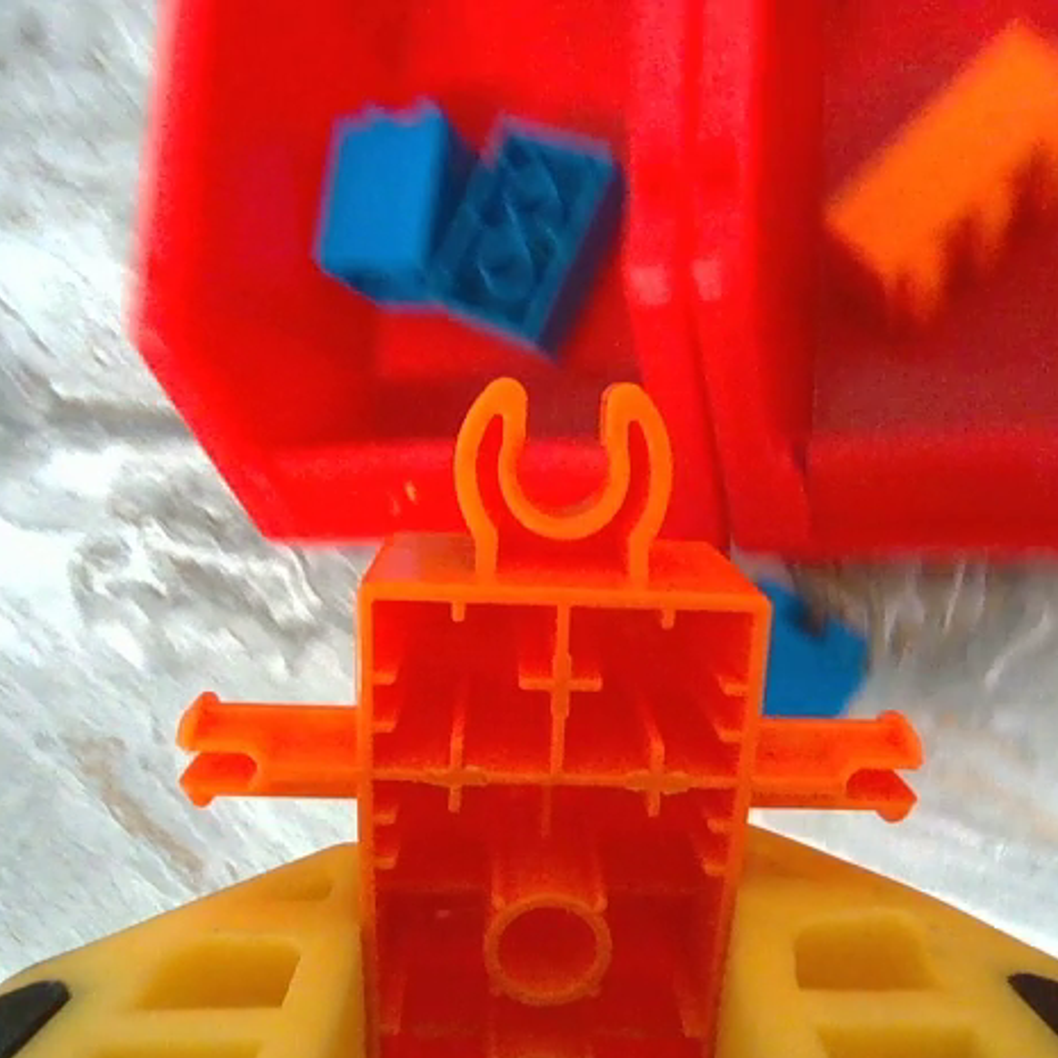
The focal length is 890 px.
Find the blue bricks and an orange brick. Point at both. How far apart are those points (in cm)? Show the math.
Blue bricks: pixel (472, 205), depth ≈ 21.9 cm
Orange brick: pixel (954, 171), depth ≈ 16.6 cm
Difference in the image plane ≈ 9.5 cm
Depth difference = 21.9 - 16.6 = 5.3 cm
Straight-line distance = sqrt(difference in the image plane^2 + depth difference^2) = sqrt(9.5^2 + 5.3^2) = 10.9 cm
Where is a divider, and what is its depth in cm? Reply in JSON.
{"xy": [724, 319], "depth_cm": 14.3}
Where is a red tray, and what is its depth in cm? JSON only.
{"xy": [319, 456], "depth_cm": 21.1}
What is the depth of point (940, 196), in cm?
16.6
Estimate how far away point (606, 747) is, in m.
0.070
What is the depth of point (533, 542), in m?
0.073
